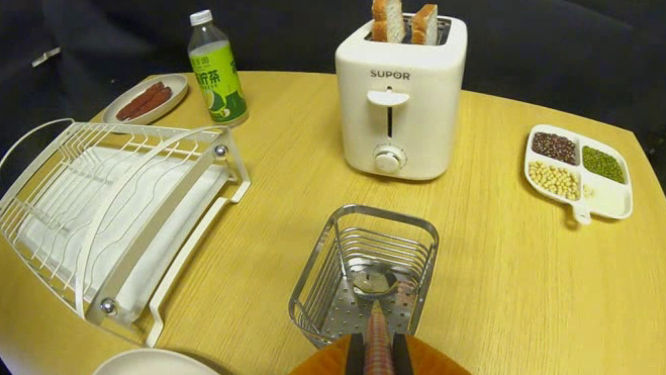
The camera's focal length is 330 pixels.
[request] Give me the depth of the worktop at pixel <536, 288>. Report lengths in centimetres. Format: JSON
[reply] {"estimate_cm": 24.6}
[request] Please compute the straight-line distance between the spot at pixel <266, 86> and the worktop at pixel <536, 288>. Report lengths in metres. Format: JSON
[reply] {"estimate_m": 0.573}
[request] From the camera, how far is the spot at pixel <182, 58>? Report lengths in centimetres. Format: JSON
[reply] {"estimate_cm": 71.7}
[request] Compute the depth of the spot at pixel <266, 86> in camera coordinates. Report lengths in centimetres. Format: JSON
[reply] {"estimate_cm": 59.9}
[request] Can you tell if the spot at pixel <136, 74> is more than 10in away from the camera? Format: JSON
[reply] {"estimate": true}
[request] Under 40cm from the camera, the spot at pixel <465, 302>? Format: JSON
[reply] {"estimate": true}
